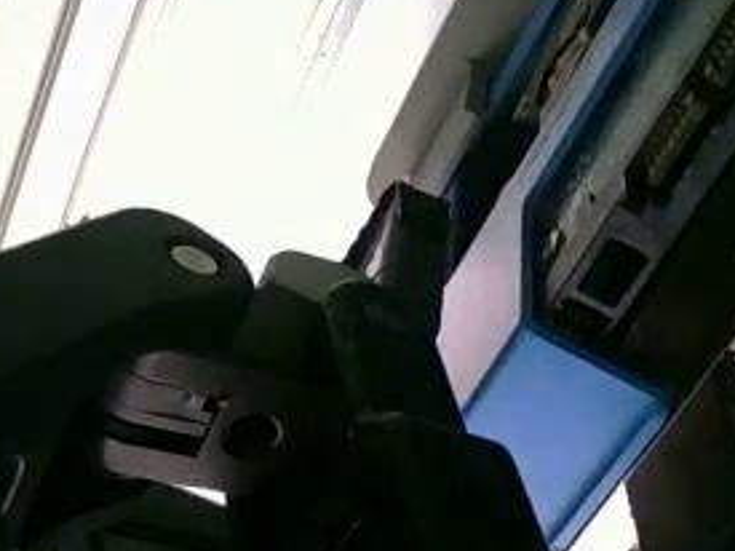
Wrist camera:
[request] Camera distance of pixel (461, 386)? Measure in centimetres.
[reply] 13.6 cm
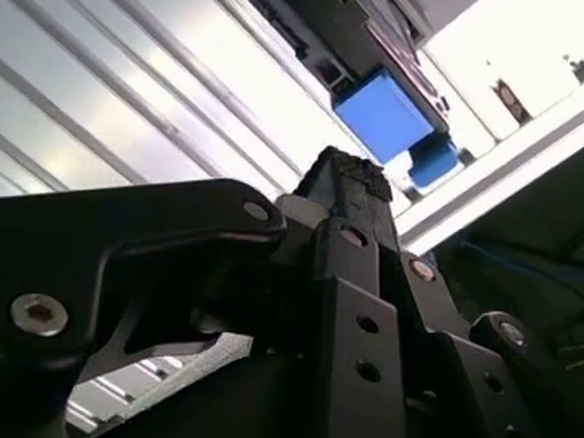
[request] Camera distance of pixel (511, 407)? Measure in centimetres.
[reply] 9.2 cm
